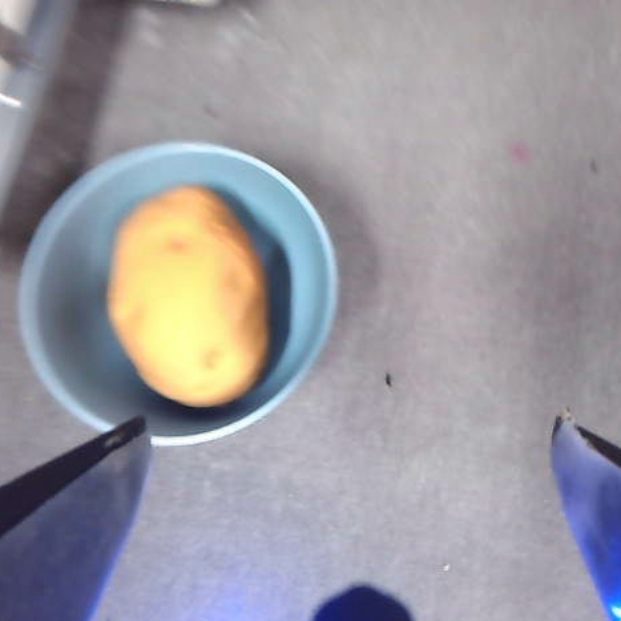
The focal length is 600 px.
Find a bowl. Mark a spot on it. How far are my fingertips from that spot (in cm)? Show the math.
Where the fingertips would meet: pixel (352, 432), depth ≈ 13.4 cm
Bowl: pixel (77, 355), depth ≈ 24.7 cm
Ahead = object depth - fingertip depth = 24.7 - 13.4 = 11.3 cm
Right of the fingertips ≈ -11.3 cm
Down from the fingertips ≈ -1.0 cm
Straight-line distance = √(ahead² + right² + down²) = √(11.3² + (-11.3)² + (-1.0)²) = 16.0 cm
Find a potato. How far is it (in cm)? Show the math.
Position in the image: (186, 282)
Opposite edges: (145, 200), (233, 400)
Size in pixels = √((233 - 145)² + (400 - 200)²) = 219 px
Real size ≈ 9.2 cm
Distance from the camera = focal length · real size / size in pixels = 600 · 9.2 / 219 = 25.2 cm
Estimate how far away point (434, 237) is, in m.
0.294
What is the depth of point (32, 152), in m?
0.306
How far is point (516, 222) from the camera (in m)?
0.295
